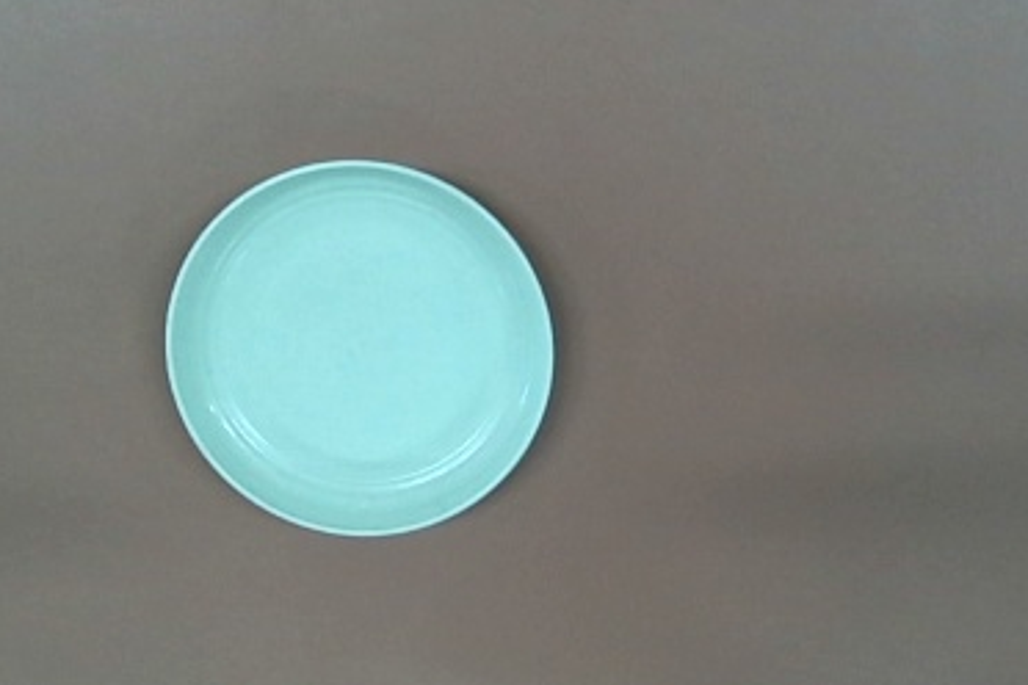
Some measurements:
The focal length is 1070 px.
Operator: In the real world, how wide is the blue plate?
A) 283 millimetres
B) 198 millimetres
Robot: B)
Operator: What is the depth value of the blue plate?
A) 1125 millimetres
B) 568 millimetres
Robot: B)
